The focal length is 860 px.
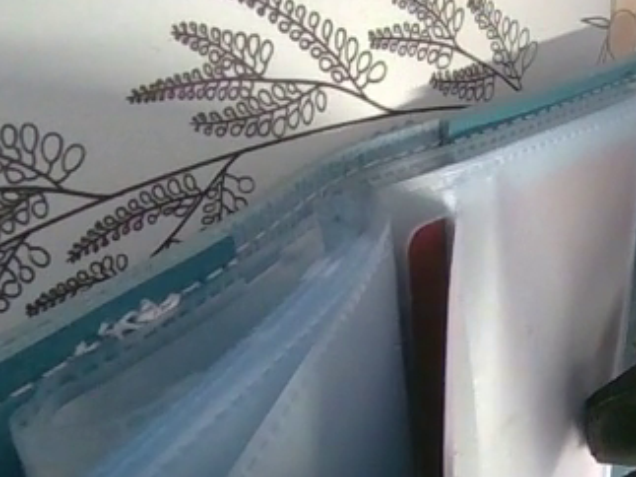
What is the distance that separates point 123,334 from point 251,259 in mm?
17

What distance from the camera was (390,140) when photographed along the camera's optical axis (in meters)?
0.112

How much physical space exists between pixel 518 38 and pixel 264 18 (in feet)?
0.161

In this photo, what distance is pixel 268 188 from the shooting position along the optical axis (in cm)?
10.1

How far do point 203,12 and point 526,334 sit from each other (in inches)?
2.88

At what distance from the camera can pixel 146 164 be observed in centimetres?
9.0

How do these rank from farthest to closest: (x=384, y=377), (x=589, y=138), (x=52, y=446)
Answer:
(x=589, y=138)
(x=384, y=377)
(x=52, y=446)

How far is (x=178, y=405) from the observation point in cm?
8.8

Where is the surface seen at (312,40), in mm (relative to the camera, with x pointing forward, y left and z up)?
(101, 0, 23)

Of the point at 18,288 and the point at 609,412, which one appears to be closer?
the point at 18,288

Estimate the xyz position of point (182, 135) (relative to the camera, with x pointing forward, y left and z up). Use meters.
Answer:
(0.092, 0.014, 0.011)

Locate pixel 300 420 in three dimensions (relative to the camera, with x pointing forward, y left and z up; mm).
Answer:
(92, 2, -20)

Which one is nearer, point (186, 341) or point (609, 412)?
point (186, 341)

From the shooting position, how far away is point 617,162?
0.143 meters

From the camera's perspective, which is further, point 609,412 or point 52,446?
point 609,412

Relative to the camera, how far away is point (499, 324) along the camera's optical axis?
127 mm

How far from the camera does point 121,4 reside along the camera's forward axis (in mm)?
85

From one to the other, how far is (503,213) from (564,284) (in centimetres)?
2.5

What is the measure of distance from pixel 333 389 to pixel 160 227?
0.084ft

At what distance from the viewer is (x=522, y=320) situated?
0.132m

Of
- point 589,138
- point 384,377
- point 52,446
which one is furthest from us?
point 589,138

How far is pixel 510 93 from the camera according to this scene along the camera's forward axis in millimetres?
130
